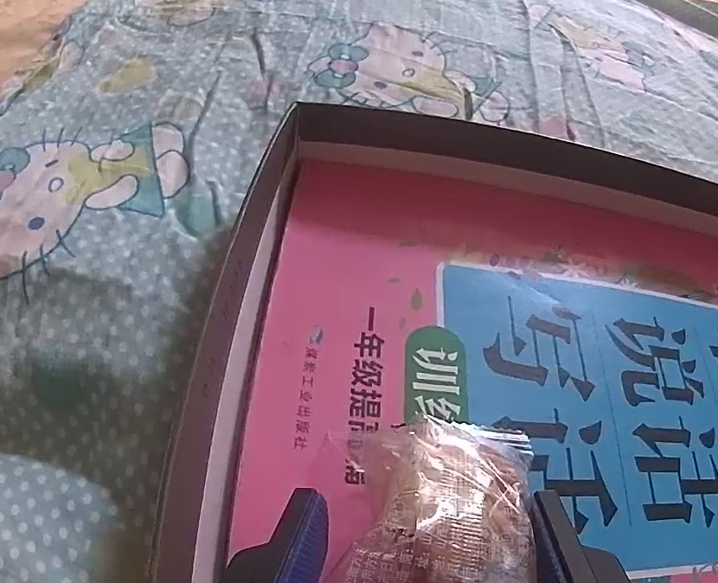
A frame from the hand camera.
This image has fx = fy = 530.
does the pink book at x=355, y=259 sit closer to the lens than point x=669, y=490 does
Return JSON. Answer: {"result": false}
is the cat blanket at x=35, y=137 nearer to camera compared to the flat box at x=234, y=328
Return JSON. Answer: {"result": false}
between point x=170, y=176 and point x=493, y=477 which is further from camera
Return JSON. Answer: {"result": "point x=170, y=176"}
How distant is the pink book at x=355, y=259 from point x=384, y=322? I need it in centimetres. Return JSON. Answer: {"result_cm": 2.8}
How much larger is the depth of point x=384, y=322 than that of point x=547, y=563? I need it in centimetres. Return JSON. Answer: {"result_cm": 9.3}
